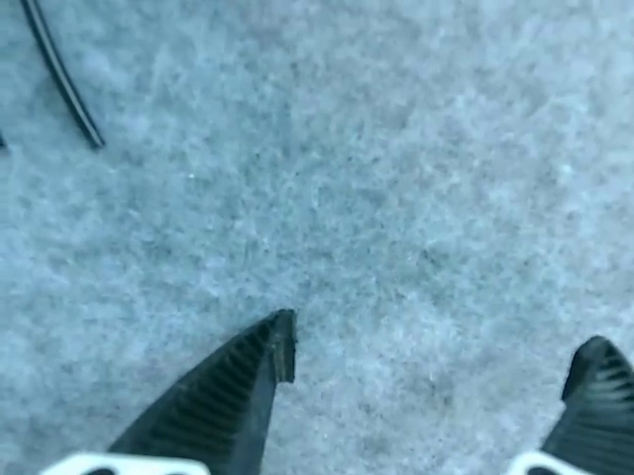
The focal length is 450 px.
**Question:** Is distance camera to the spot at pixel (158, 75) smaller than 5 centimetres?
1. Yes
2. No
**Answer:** 2

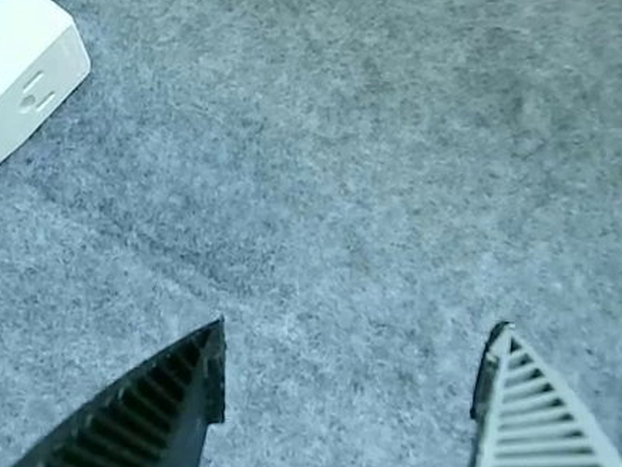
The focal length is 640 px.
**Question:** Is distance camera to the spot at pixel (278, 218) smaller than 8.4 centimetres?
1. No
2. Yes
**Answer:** 1

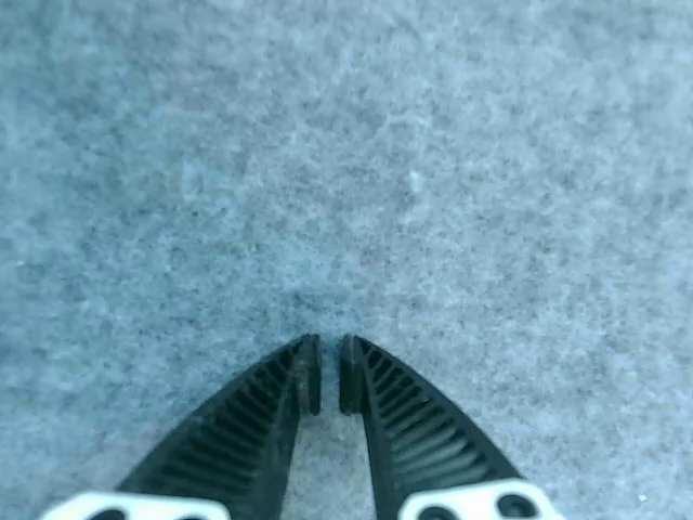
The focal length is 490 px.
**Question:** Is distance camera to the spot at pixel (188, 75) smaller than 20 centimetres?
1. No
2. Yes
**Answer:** 2

